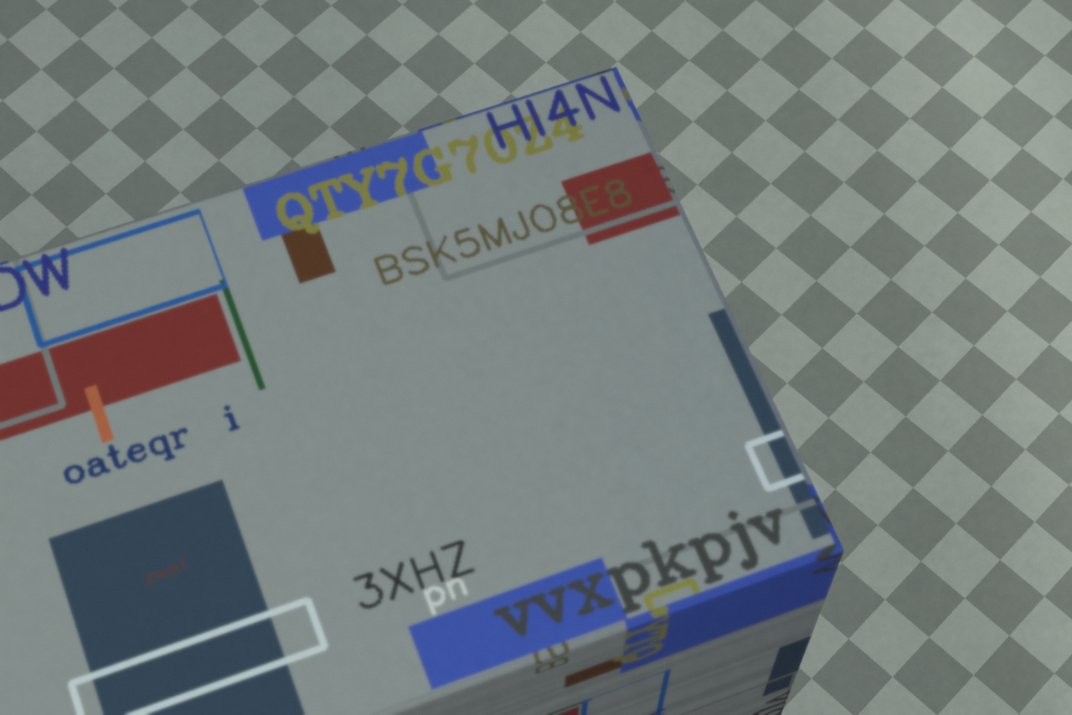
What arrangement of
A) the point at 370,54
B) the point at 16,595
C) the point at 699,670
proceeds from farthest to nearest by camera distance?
the point at 370,54, the point at 699,670, the point at 16,595

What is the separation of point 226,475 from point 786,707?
185mm

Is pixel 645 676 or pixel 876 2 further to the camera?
pixel 876 2

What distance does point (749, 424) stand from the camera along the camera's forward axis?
24.2cm

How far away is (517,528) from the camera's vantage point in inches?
9.29

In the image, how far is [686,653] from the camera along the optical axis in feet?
0.81

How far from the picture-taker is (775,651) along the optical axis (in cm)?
26.1

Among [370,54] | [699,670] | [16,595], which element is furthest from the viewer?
[370,54]

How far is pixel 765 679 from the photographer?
0.887ft

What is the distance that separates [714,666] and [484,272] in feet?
0.17

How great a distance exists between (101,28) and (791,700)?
19.2cm

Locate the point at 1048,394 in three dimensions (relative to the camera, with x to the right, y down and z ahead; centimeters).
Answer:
(9.6, 0.7, 42.7)

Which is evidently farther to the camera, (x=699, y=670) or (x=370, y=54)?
(x=370, y=54)

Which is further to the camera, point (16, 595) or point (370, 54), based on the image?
point (370, 54)

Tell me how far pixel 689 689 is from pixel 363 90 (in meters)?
0.22

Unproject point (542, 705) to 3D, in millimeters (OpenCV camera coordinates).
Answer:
(1, 37, 245)

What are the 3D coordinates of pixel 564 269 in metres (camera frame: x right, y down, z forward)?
(0.003, -0.010, 0.249)

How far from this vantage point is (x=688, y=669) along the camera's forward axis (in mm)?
254

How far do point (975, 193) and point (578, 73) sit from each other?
82mm

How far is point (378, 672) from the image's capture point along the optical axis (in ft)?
0.75

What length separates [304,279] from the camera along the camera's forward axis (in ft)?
0.81

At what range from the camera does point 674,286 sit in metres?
0.25

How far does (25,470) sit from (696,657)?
0.246 feet
